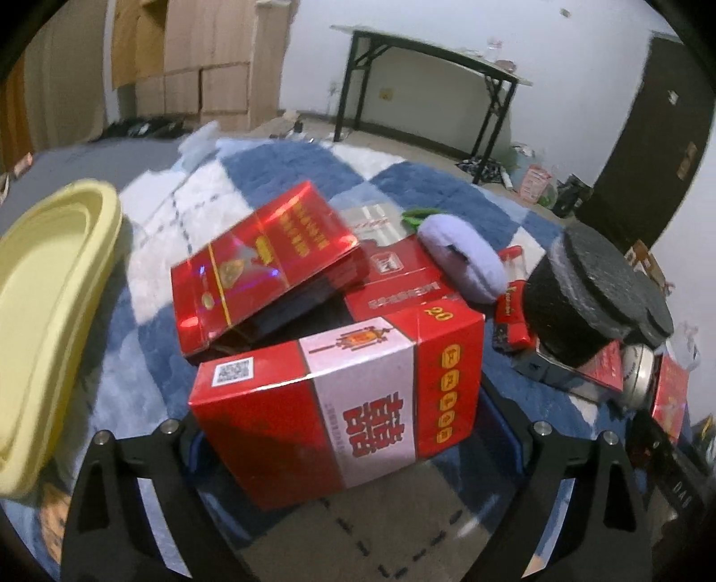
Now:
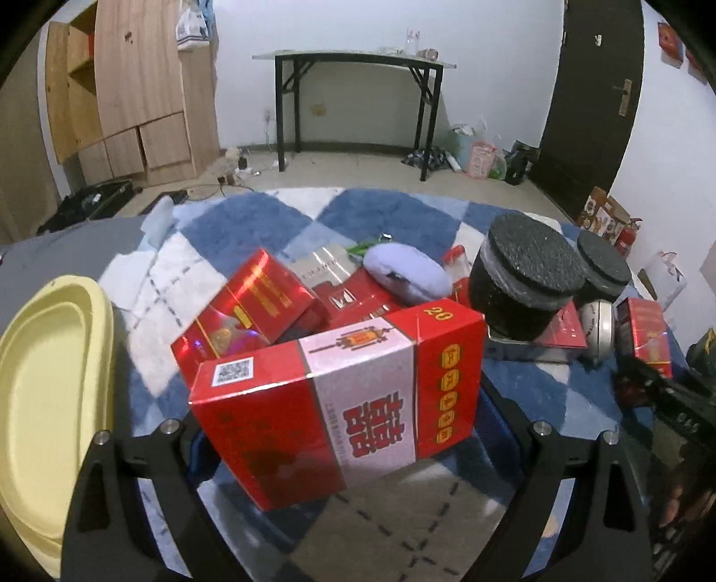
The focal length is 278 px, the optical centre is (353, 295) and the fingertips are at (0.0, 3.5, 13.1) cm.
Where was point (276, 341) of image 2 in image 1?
[297, 288]
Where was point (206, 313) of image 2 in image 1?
[223, 239]
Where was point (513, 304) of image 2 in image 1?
[575, 319]
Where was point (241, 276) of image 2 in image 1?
[275, 205]
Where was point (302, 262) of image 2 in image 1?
[348, 214]
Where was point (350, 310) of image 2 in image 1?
[392, 278]
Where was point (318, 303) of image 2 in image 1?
[362, 254]
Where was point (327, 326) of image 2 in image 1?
[360, 290]
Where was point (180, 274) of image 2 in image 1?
[207, 200]
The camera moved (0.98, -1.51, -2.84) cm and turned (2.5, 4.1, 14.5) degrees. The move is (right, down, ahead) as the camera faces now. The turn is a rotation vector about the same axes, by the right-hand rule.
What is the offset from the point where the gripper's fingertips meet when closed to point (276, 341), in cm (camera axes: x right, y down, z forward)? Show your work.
In image 1: (297, 288)
Lens distortion: too large to triangulate
Depth: about 13.2 cm
Right of the camera: about -3.8 cm
Down from the camera: about 2.3 cm
From the fingertips = (right, down, depth) - fingertips = (-3.8, 2.3, 13.2) - (0.0, 3.5, 13.1) = (-3.8, -1.2, 0.1) cm
Between the fingers? maybe
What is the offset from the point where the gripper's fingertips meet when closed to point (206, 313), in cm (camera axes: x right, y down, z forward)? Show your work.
In image 1: (223, 239)
Lens distortion: too large to triangulate
Depth: about 15.0 cm
Right of the camera: about -8.8 cm
Down from the camera: about 1.1 cm
From the fingertips = (right, down, depth) - fingertips = (-8.8, 1.1, 15.0) - (0.0, 3.5, 13.1) = (-8.8, -2.4, 1.9) cm
Between the fingers? no
